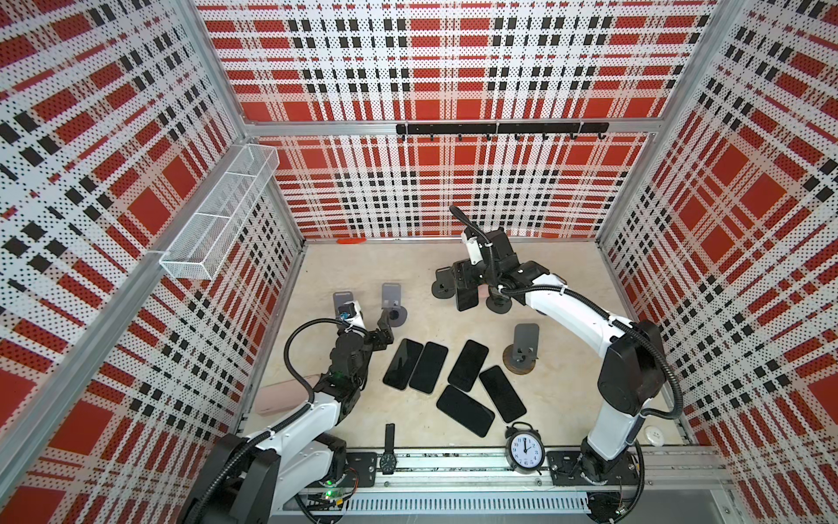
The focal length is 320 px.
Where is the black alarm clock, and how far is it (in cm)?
(524, 448), 75.6 cm
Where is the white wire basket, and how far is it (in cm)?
(198, 250), 69.5 cm
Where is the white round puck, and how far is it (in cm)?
(652, 433), 79.3 cm
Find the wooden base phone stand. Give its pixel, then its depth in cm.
(520, 357), 87.1 cm
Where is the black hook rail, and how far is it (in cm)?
(431, 129), 90.4 cm
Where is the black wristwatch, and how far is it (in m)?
(388, 460), 0.760 m
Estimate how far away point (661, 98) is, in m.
0.87
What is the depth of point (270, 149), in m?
0.90
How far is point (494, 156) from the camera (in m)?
1.02
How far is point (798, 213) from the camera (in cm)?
59.2
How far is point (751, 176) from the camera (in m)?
0.68
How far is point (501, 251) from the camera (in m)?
0.66
